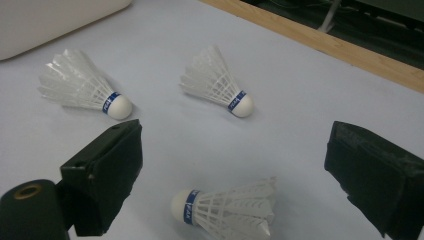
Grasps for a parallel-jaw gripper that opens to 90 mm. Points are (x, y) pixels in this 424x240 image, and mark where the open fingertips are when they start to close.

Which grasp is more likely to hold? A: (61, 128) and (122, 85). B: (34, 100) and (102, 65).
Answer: B

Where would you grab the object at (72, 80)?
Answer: [[62, 109], [90, 56]]

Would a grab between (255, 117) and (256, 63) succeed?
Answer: No

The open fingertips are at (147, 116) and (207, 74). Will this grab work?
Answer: No

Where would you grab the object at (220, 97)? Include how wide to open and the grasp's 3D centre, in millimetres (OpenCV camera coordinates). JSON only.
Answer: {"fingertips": [[165, 86], [242, 74]], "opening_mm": 87, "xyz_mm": [-7, -44, 241]}

